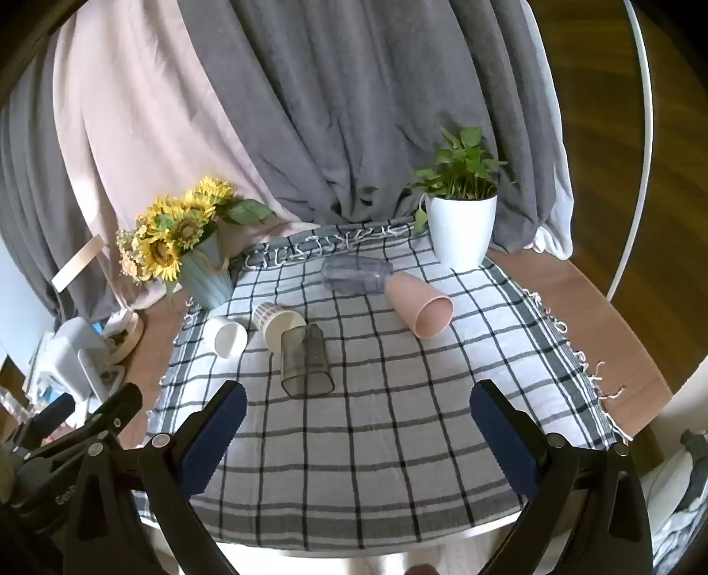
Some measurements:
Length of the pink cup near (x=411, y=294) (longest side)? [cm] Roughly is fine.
12 centimeters.
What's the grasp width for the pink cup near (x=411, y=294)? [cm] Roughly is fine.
6 centimeters.
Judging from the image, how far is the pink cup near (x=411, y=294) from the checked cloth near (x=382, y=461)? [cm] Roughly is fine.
23 centimeters.
